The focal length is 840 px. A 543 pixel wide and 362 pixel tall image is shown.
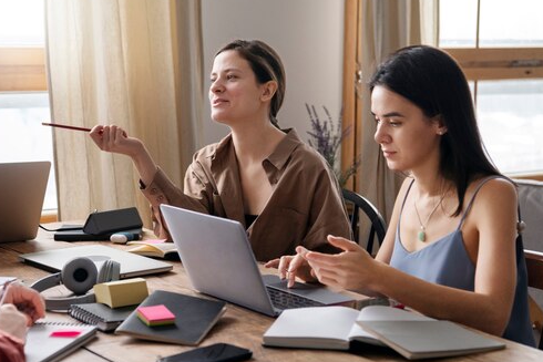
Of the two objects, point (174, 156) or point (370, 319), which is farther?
point (174, 156)

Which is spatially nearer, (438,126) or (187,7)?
(438,126)

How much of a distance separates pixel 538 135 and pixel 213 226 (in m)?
3.30

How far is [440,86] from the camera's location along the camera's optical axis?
5.58 ft

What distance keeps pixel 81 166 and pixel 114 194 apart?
0.15 metres

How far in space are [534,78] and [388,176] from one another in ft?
3.56

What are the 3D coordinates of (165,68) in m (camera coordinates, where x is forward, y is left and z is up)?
(3.00, 0.38, 0.40)

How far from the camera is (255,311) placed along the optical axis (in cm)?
149

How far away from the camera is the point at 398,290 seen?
58.8 inches

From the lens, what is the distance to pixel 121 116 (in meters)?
2.91

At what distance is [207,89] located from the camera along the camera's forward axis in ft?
10.6

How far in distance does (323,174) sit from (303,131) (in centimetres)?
142

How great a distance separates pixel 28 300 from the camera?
4.50ft

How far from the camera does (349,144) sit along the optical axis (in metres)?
3.76

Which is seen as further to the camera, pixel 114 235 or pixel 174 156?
pixel 174 156

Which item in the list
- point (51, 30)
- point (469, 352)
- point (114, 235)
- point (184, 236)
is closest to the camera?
point (469, 352)

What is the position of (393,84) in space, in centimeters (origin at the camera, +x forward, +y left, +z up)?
(175, -25, 20)

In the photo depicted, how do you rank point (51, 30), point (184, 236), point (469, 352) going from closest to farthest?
1. point (469, 352)
2. point (184, 236)
3. point (51, 30)

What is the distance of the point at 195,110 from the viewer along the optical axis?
3081mm

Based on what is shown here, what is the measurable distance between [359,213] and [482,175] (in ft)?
6.51

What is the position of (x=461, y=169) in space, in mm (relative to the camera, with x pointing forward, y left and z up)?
(1715, -383, 23)

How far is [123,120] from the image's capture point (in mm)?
2917

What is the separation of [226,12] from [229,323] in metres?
2.12
